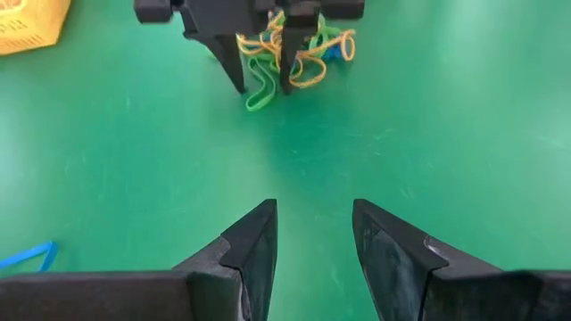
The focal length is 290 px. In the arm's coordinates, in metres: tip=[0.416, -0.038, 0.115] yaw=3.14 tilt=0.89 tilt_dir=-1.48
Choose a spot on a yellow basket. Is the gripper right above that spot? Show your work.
Yellow basket: pixel (32, 18)
Going straight down, the gripper lands at: (322, 270)
Gap right in the image ≈ -0.325 m
Gap up in the image ≈ 0.284 m
Image right, in the arm's axes = (cos(yaw), sin(yaw)) = (cos(3.14), sin(3.14)) = (-1.000, 0.002)
Image up, in the arm's axes = (-sin(yaw), cos(yaw)) = (-0.002, -1.000)
Move = gap right * image right + gap up * image up = -0.325 * (-1.000, 0.002) + 0.284 * (-0.002, -1.000) = (0.324, -0.285) m
Goal = tip + move = (0.416, -0.038) + (0.324, -0.285) = (0.740, -0.323) m
Distance to move = sqrt(0.324^2 + (-0.285)^2) = 0.432 m
Lined up (within 0.02 m)? 0.432 >= 0.02, so no
